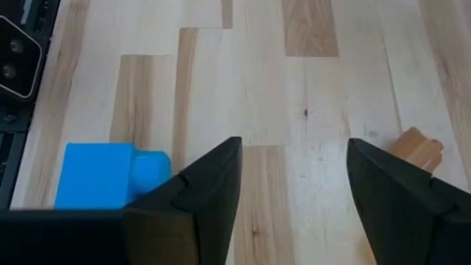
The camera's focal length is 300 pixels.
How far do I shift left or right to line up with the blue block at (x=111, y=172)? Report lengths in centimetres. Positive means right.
-10.2
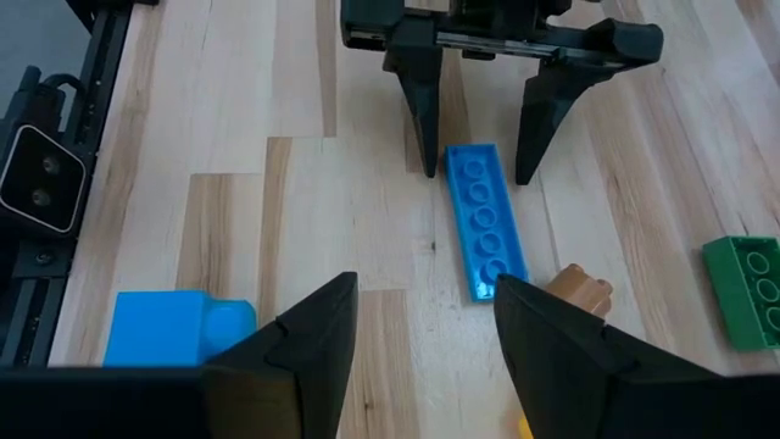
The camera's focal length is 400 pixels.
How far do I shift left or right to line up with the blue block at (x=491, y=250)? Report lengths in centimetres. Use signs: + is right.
+4.7
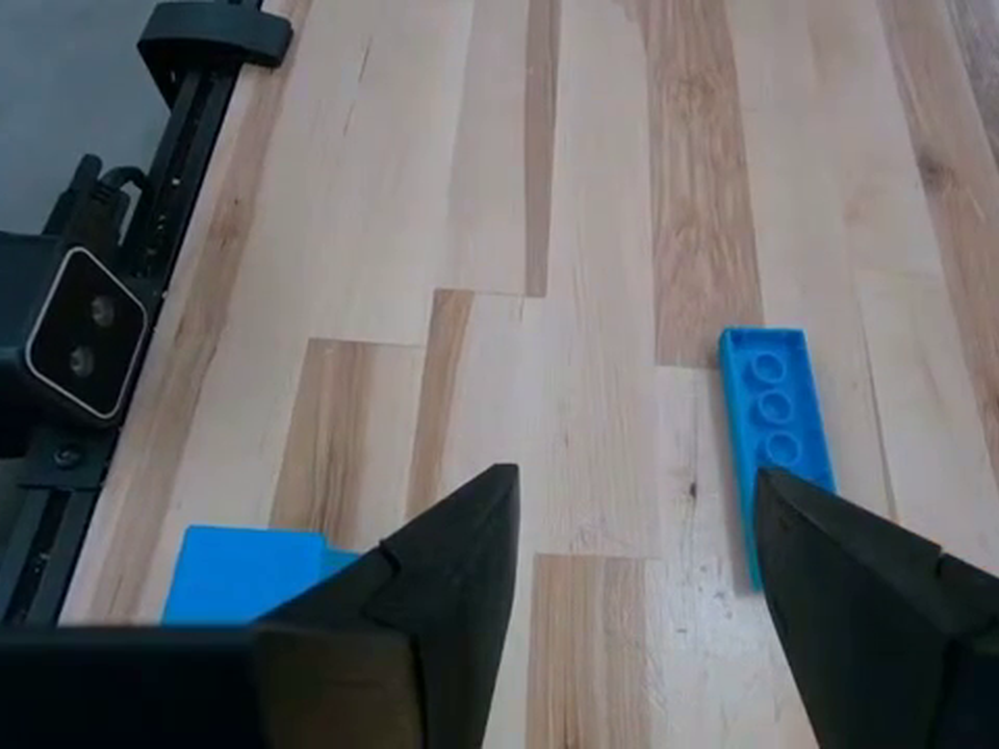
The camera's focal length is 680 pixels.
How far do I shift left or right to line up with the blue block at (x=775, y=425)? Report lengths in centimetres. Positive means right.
+6.2
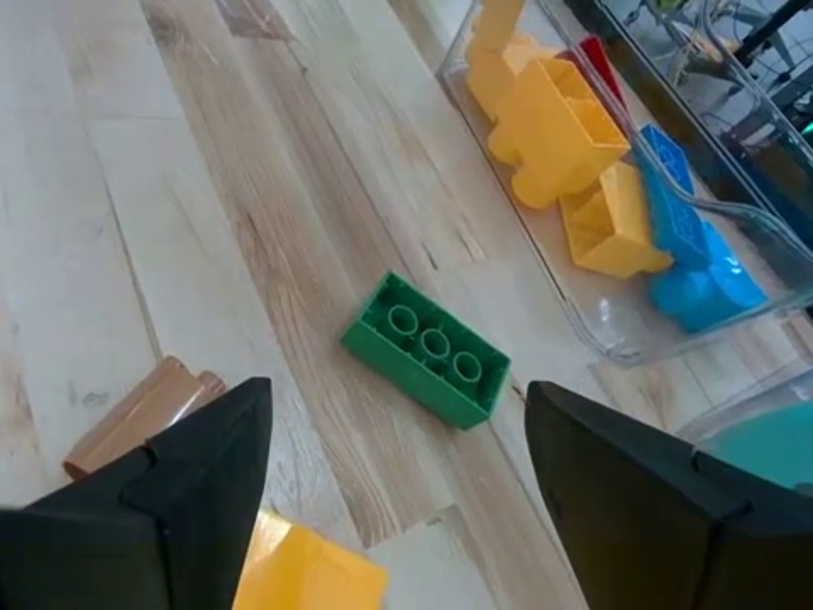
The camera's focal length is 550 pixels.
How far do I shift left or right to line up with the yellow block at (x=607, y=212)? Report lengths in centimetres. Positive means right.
+13.2
